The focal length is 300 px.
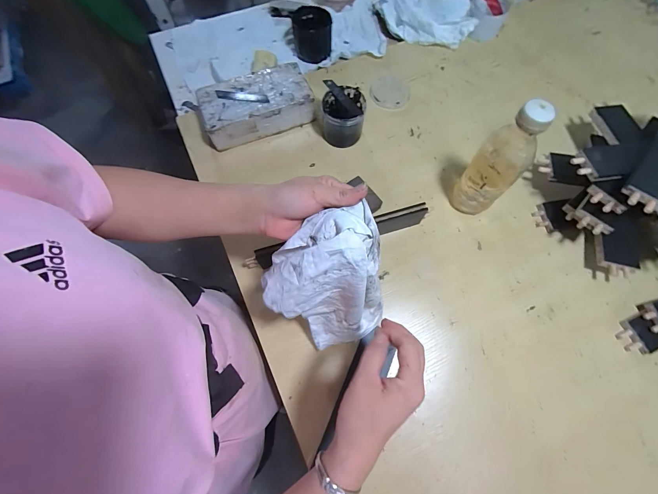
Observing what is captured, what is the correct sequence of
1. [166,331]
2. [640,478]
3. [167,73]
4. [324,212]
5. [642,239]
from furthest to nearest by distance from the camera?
[167,73] > [642,239] > [640,478] > [324,212] > [166,331]

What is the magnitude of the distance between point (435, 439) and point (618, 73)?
846 mm

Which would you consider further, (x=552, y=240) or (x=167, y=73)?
(x=167, y=73)

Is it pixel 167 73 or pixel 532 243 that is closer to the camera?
pixel 532 243

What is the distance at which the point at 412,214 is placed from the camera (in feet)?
1.618

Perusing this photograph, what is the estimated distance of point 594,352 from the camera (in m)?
0.465

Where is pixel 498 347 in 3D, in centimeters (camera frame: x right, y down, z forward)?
(26.9, 16.1, 47.2)

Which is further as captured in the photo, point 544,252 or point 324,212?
point 544,252

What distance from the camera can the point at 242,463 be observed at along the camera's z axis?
0.404 m

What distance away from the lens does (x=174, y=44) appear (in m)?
0.715

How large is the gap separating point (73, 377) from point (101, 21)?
4.953 ft

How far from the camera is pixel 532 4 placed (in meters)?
0.775

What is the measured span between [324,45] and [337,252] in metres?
0.573

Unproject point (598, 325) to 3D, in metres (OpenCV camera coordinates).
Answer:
(0.439, 0.128, 0.480)

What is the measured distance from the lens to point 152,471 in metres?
0.202

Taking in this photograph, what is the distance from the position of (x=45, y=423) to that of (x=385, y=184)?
525mm

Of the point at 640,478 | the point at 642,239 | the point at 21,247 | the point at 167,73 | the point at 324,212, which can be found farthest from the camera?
the point at 167,73

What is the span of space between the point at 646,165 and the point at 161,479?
2.234 feet

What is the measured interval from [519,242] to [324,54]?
1.856 feet

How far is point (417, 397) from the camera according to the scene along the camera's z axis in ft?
0.873

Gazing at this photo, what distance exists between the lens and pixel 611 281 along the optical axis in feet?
1.654

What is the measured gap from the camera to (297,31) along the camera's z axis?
65.1cm

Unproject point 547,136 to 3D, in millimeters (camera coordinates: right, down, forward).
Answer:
(447, -225, 618)
